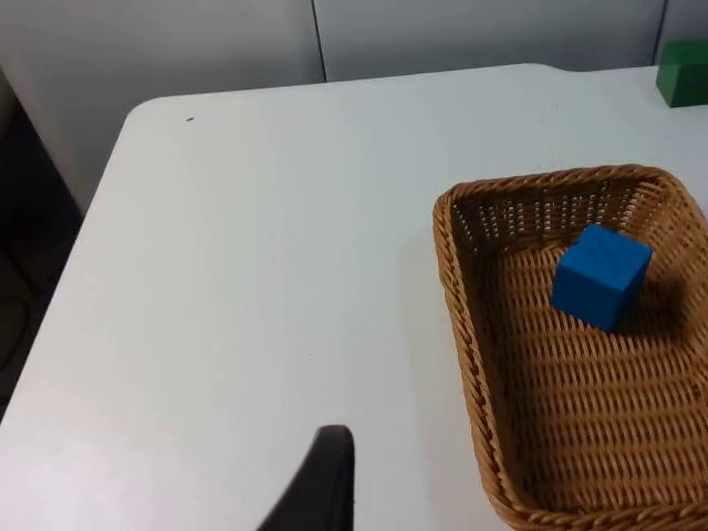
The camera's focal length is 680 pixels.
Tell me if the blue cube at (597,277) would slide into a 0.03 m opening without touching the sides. no
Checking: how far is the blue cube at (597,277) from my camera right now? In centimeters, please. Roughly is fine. 48
